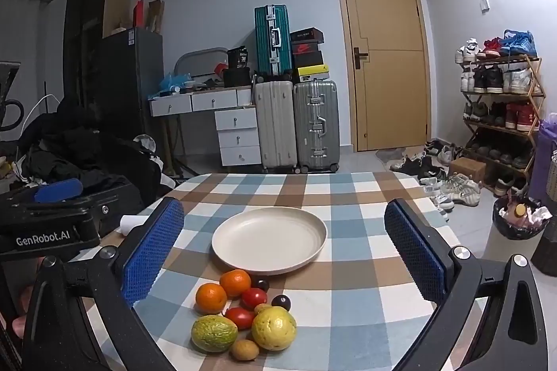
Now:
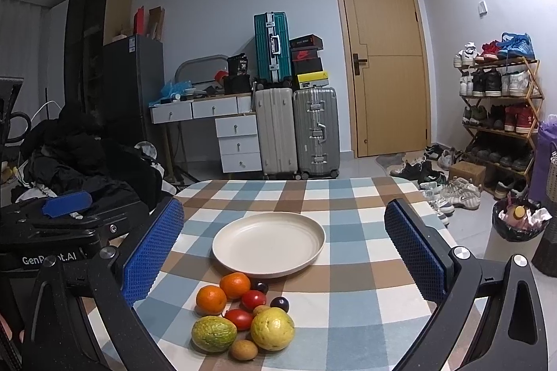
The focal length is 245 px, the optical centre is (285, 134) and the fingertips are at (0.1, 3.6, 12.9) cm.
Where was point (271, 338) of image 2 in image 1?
[273, 338]
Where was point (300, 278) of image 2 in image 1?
[302, 276]
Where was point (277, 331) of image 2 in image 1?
[279, 331]
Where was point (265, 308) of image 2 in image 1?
[266, 307]
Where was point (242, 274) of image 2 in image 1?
[243, 271]
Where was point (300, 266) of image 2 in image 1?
[302, 263]
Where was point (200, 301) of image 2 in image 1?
[199, 300]
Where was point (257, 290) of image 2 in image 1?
[258, 288]
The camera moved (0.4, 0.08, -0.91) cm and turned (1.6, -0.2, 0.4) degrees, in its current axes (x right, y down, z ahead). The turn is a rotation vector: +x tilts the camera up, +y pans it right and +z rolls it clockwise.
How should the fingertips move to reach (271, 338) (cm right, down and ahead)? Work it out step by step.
In image 1: (273, 338)
Lens distortion: significant, but it mostly cancels in the depth
Corrected for the turn = (273, 338) rotated by (-1.6, 0.2, -0.4) degrees = (275, 350)
Shift in y = 350 − 338 = 12 px
Pixels from centre = 350 − 134 = 216 px
Depth = (focal length × move down − pixels from centre × move ahead) ÷ shift = (245 × 0.08 − 216 × (-0.91)) ÷ 12 = (19.6 − (-196.56)) ÷ 12 = 216.16 ÷ 12 = 18.0 cm
Right of the camera ≈ -1.3 cm
Down from the camera ≈ 20.4 cm
Offset = (right, down, depth) − fingertips = (-1.3, 20.4, 18.0) − (0.1, 3.6, 12.9) = (-1.4, 16.8, 5.1) cm
Between the fingers? no
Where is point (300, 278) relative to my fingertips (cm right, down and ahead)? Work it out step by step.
In image 1: (302, 276)
Lens distortion: too large to triangulate
Depth by eye ≈ 32.2 cm
Right of the camera ≈ 2.4 cm
Down from the camera ≈ 21.8 cm
Offset = (right, down, depth) − fingertips = (2.4, 21.8, 32.2) − (0.1, 3.6, 12.9) = (2.3, 18.2, 19.3) cm
Between the fingers? no
